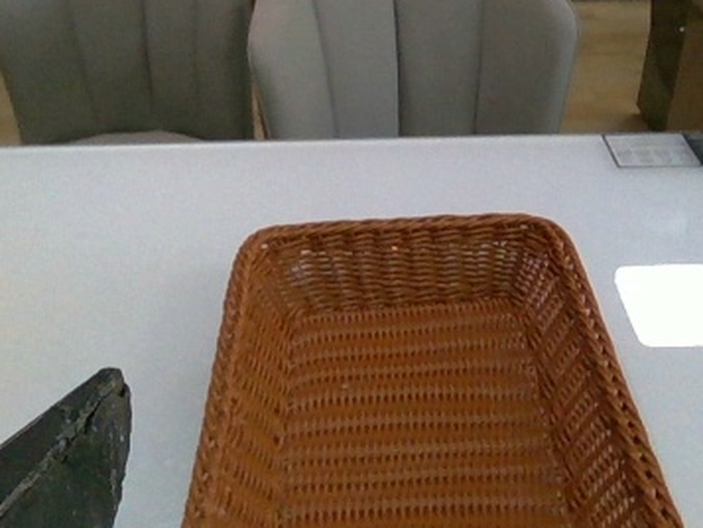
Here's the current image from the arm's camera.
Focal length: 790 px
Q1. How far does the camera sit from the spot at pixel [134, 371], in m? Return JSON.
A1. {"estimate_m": 0.586}

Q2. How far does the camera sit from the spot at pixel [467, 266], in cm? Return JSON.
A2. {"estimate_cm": 60.0}

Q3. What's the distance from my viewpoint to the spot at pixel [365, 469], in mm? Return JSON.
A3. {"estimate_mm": 492}

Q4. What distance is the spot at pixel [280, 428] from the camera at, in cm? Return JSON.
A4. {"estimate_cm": 51.5}

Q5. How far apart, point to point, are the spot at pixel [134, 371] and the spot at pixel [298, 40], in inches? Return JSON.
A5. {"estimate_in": 24.2}

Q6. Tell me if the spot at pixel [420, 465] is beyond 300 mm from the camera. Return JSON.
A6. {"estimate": true}

